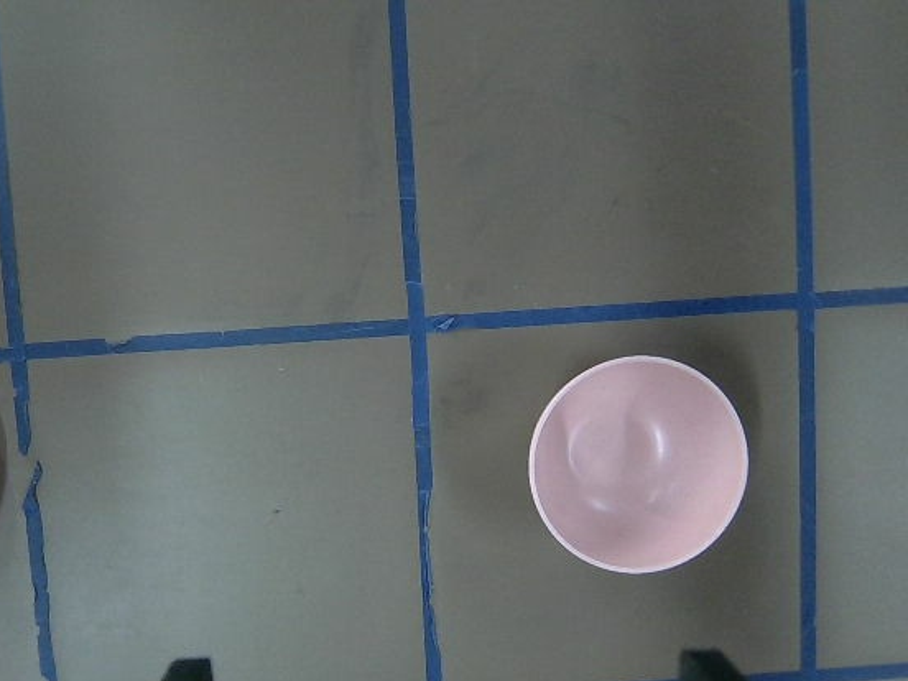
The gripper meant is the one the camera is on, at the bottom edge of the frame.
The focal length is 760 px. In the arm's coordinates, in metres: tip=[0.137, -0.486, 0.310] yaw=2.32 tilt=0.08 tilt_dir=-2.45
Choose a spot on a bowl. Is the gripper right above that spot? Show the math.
Bowl: pixel (639, 443)
Going straight down, the gripper lands at: (407, 481)
Error right in the image ≈ 0.141 m
Error up in the image ≈ 0.021 m
Image right, in the arm's axes = (cos(yaw), sin(yaw)) = (cos(2.32), sin(2.32)) = (-0.681, 0.732)
Image up, in the arm's axes = (-sin(yaw), cos(yaw)) = (-0.732, -0.681)
Move = error right × image right + error up × image up = 0.141 × (-0.681, 0.732) + 0.021 × (-0.732, -0.681) = (-0.111, 0.089) m
New position = tip + move = (0.137, -0.486) + (-0.111, 0.089) = (0.026, -0.397) m
Length of the move = √((-0.111)² + 0.089²) = 0.142 m
Lined up (within 0.02 m)? 0.142 ≥ 0.02, so no
